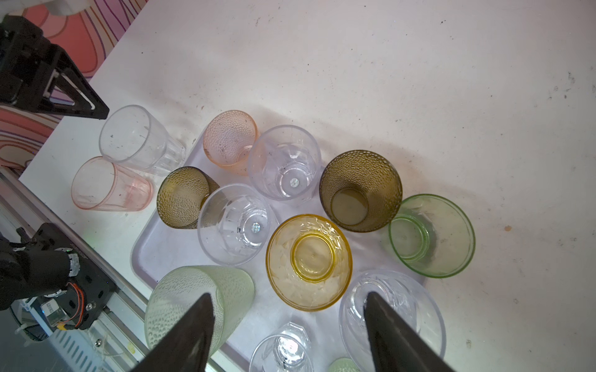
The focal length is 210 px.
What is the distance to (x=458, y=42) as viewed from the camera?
32.9cm

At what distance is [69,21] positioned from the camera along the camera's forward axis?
0.451 meters

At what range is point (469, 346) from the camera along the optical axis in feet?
0.770

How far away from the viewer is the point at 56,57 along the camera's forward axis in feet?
0.654

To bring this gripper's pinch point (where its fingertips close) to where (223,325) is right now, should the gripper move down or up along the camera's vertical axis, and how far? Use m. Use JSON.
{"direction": "down", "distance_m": 0.065}

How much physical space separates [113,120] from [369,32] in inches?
17.10

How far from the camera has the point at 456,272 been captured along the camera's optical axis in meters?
0.185

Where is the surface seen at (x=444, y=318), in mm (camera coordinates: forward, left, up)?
(245, -188, -147)

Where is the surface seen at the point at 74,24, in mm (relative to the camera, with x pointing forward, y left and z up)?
(458, 462, 333)

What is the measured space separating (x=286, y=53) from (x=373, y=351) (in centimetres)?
42.0

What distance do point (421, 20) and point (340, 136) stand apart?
0.779ft

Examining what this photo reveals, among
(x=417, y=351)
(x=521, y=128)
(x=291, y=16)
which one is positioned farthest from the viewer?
(x=291, y=16)

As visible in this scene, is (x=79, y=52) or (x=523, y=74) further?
(x=79, y=52)

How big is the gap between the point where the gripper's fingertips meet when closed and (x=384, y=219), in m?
0.142

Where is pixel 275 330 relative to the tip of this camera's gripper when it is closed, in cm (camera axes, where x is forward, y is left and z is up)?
(17.7, 1.2, -12.7)

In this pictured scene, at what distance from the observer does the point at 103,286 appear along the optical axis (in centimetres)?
32.5

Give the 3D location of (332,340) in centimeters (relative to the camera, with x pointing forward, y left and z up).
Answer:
(25.9, -5.8, -18.0)

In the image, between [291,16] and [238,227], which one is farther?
[291,16]

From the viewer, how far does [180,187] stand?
0.268 metres

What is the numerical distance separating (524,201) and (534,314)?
0.396 feet

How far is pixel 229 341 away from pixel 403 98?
41.3 cm

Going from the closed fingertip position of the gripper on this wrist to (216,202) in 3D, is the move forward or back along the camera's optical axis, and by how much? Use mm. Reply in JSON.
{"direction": "forward", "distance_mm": 155}

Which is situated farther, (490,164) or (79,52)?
(79,52)

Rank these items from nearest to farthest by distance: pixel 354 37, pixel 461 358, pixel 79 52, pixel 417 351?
pixel 417 351 → pixel 461 358 → pixel 354 37 → pixel 79 52

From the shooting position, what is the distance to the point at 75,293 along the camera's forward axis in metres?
0.323

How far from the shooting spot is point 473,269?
0.826ft

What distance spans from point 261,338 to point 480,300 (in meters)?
0.268
